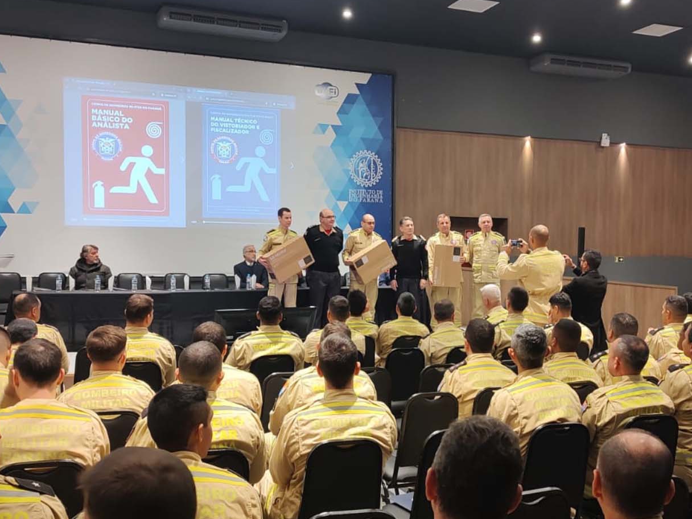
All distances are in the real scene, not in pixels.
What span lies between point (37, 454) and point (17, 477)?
0.65ft

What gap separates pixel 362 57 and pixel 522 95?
3107mm

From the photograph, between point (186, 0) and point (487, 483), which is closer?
point (487, 483)

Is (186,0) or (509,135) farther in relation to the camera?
(509,135)

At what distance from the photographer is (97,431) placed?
295 centimetres

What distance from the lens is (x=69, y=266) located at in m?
11.0

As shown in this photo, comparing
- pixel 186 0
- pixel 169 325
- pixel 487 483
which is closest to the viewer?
pixel 487 483

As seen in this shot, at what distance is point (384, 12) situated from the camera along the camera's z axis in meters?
11.2

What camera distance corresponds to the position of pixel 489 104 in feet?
44.2

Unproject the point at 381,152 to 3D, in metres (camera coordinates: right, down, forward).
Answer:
(0.60, -1.76, 12.65)

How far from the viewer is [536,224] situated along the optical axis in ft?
46.5

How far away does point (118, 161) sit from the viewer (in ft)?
36.6

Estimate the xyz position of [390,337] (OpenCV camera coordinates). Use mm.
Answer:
(392, 684, 6550)

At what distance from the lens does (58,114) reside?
10857 mm

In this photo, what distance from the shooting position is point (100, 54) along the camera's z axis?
1109 cm

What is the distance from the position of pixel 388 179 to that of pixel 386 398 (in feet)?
26.7

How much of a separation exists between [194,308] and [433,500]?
793 centimetres

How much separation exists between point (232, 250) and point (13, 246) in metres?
3.03

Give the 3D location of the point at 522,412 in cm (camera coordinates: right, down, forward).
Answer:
(85, 74, 358)

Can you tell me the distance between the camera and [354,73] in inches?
492

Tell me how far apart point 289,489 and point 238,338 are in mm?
2761

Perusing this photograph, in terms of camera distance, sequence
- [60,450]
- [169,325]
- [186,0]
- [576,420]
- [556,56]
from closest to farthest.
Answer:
1. [60,450]
2. [576,420]
3. [169,325]
4. [186,0]
5. [556,56]
